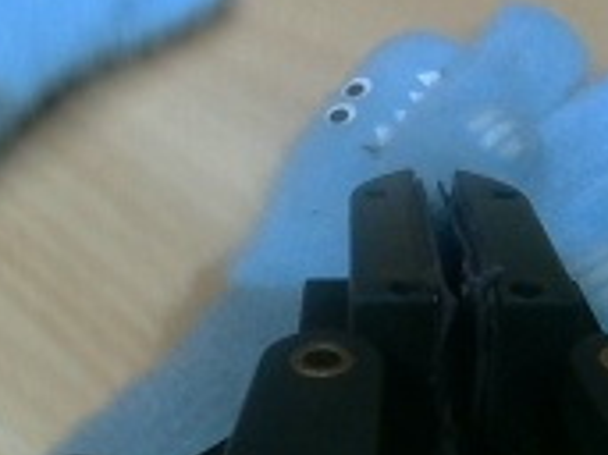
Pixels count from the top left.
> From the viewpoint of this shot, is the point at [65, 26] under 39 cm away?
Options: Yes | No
Yes
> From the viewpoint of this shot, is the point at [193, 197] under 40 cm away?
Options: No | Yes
Yes
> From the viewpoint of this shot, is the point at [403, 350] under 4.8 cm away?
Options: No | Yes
No
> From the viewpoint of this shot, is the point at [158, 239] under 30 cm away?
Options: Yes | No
Yes
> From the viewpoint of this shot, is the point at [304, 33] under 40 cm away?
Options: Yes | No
Yes
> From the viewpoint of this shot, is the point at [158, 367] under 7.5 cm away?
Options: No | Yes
No
